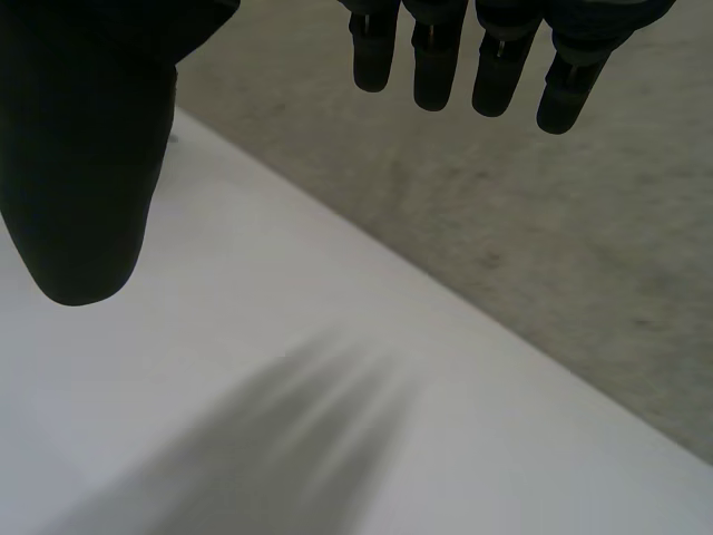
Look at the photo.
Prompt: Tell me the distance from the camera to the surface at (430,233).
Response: ~66.7 cm

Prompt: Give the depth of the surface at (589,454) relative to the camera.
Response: ~41.9 cm

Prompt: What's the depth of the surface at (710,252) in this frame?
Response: ~53.0 cm

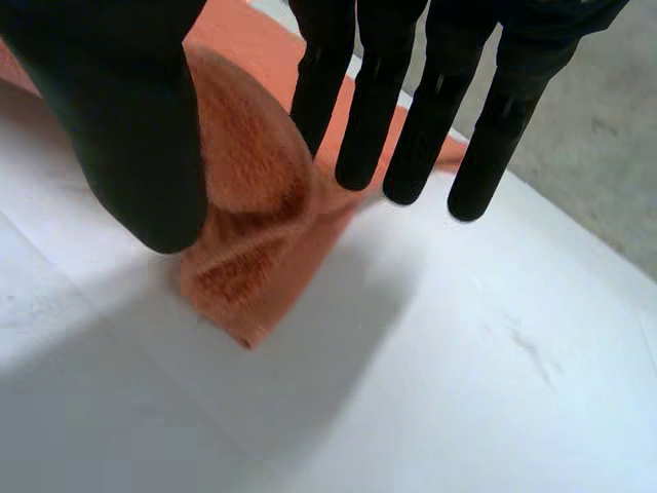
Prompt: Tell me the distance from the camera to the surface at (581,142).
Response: ~51.3 cm

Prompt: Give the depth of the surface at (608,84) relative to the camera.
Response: ~48.1 cm

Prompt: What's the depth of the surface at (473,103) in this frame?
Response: ~55.4 cm

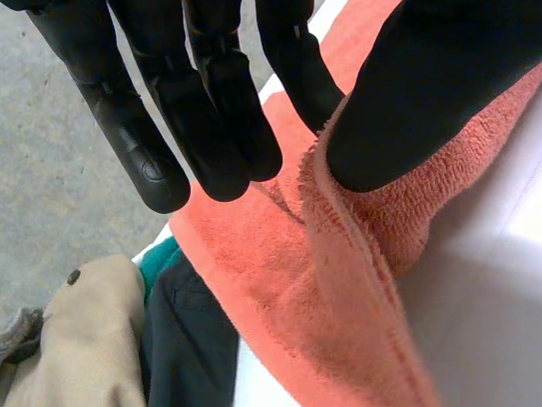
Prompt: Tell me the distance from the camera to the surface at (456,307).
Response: ~16.0 cm

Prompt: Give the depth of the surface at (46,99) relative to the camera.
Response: ~56.0 cm

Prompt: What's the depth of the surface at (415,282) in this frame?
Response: ~18.0 cm

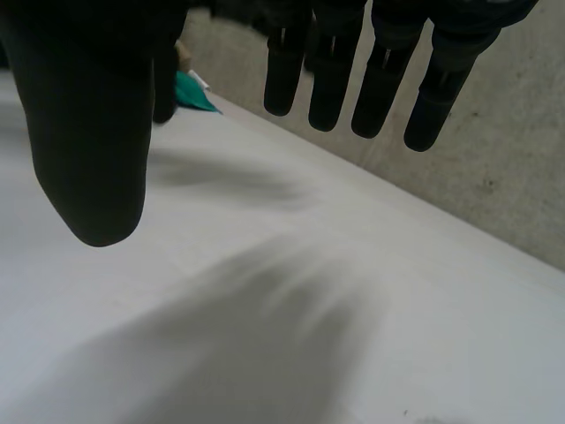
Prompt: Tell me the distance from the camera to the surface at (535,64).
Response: ~53.0 cm

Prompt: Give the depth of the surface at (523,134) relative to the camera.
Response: ~55.3 cm

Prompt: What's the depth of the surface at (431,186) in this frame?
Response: ~63.7 cm

